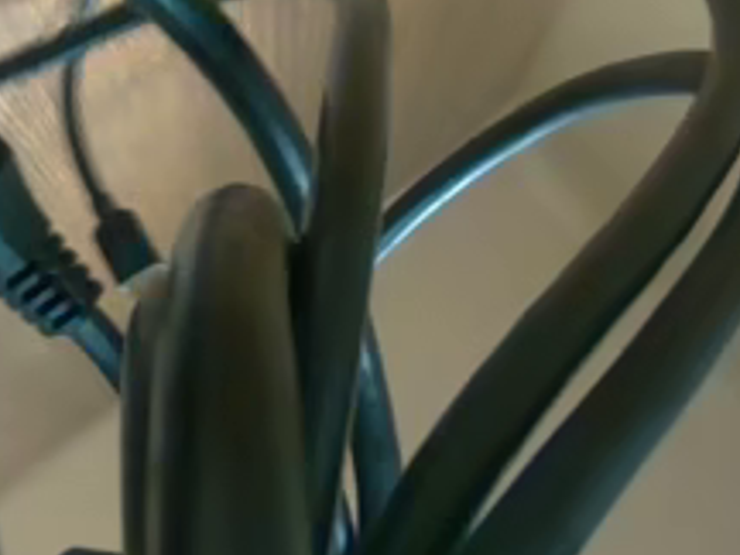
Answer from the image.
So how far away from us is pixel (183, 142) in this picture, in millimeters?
513
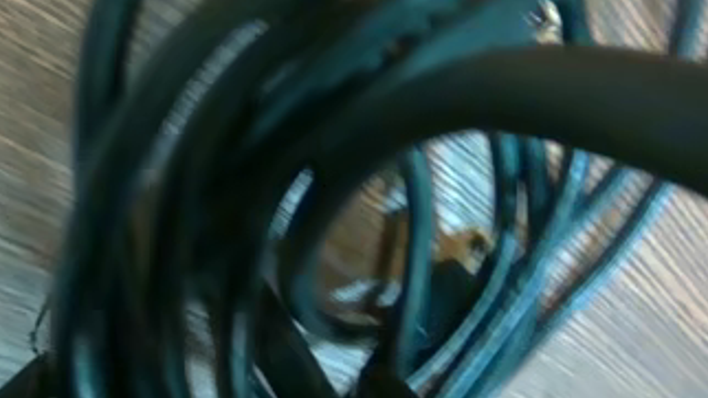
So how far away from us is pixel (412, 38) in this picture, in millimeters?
97
